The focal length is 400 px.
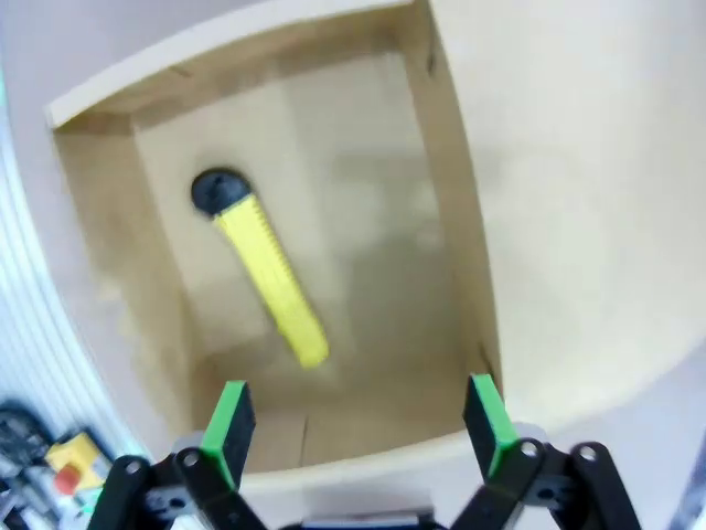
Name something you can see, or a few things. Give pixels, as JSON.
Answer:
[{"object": "box", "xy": [463, 244]}]

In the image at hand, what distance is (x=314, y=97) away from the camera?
221mm

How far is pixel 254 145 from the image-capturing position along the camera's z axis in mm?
230

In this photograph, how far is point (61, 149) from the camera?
15.0 centimetres

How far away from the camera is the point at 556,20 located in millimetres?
130

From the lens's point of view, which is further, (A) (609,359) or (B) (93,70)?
(B) (93,70)

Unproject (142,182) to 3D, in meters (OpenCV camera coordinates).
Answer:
(-0.136, -0.058, 0.228)

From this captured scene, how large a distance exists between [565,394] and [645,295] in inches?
2.80

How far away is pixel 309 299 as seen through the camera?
0.858 ft

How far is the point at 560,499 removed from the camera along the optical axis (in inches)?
3.39

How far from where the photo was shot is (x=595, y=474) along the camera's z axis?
0.078 meters

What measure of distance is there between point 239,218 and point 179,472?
168mm

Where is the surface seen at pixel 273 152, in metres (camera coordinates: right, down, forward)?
(-0.049, -0.073, 0.231)

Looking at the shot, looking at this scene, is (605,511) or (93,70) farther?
(93,70)

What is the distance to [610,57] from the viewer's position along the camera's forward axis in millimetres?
136

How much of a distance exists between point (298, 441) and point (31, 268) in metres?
0.414

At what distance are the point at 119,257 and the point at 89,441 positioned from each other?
45.2 centimetres
